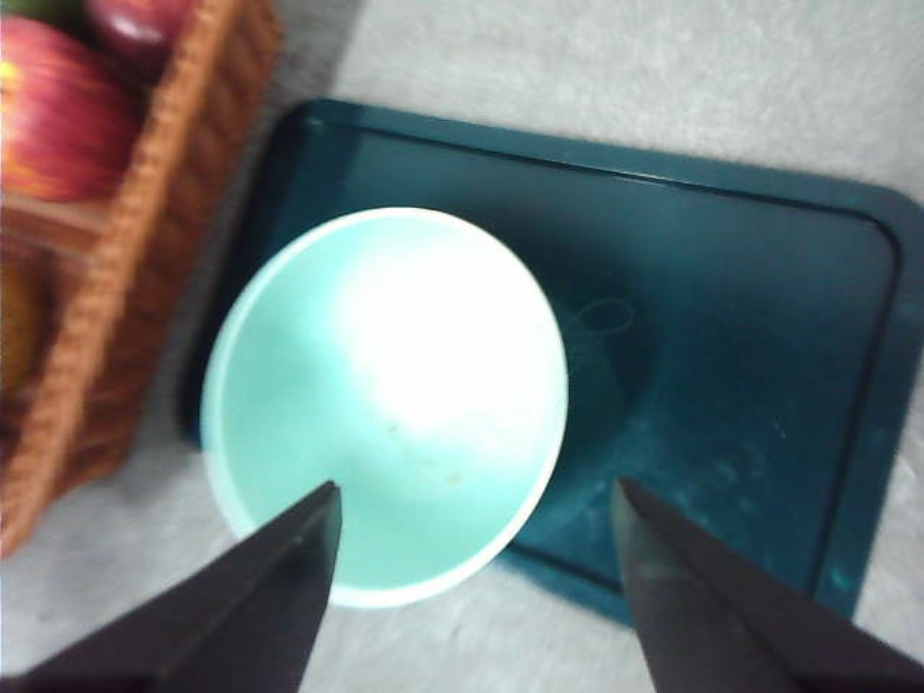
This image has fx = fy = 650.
| the dark teal plate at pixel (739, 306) sideways correction | 9.1cm to the right. |
| jaw alignment to the brown wicker basket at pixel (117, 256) | 13.1cm to the left, 1.6cm up. |
| tool tip to the brown wicker basket along axis | 13.1cm. |
| fingertips → the bowl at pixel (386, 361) | 14.3cm. |
| EE-frame vertical error the dark teal plate | 0.3cm up. |
